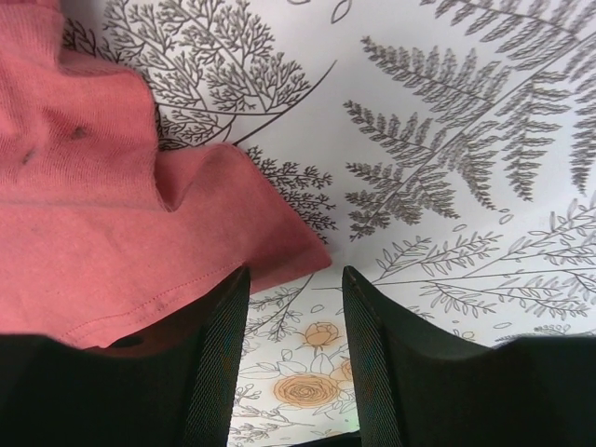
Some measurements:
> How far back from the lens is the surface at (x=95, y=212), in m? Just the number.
0.13
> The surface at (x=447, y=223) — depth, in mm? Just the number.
138
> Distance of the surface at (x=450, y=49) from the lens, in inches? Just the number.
4
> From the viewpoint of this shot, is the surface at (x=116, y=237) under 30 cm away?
Yes.
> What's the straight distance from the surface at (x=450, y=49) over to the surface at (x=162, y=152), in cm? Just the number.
9
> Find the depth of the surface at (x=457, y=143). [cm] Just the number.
12
